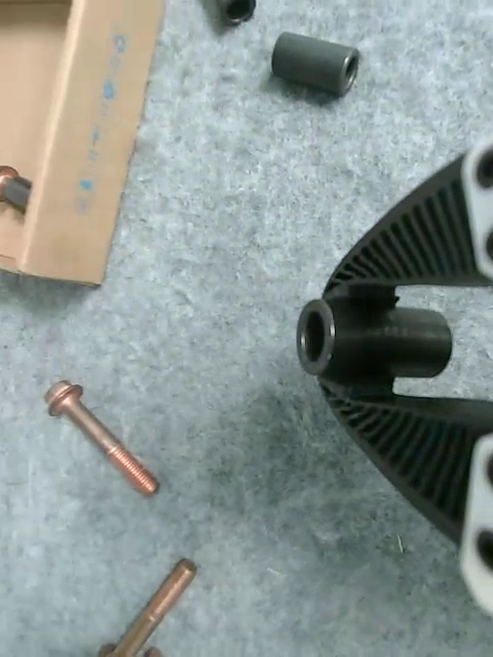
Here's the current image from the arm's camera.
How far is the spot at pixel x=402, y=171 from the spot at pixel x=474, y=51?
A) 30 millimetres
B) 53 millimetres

B

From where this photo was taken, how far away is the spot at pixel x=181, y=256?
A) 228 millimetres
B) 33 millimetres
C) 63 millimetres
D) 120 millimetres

A

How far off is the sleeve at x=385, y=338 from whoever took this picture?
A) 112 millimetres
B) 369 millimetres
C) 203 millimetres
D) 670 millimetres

A

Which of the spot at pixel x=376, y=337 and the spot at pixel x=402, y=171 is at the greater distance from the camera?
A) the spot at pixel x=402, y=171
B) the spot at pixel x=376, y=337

A

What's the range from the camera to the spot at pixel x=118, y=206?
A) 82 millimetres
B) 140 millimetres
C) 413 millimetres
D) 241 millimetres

D

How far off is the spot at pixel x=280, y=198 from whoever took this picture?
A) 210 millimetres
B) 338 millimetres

A

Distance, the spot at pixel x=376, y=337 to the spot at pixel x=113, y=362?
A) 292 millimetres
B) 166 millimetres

B

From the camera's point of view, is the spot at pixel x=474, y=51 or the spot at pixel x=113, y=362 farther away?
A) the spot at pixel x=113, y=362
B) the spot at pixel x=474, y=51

A

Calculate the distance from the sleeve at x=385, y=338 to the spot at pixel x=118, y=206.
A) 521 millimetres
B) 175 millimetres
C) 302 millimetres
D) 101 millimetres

B

